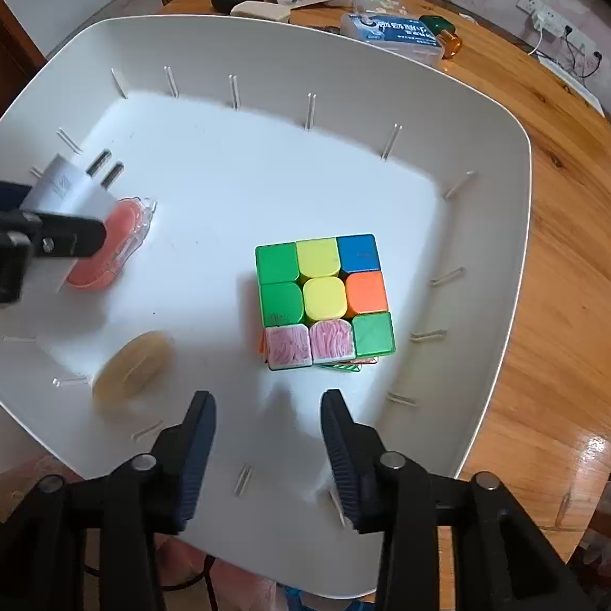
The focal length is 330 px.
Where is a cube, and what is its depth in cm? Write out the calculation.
Position in the image: (322, 299)
Edges: (322, 276), (327, 320)
Apparent size = sqrt((327 - 322)^2 + (320 - 276)^2) = 44 px
Actual size ≈ 1.8 cm
Depth = focal length * actual size / apparent size = 330 * 1.8 / 44 = 13.5 cm
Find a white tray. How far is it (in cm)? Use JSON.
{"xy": [496, 117], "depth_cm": 11.6}
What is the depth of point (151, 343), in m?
0.167
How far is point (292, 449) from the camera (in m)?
0.173
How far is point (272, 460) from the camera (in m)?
0.172
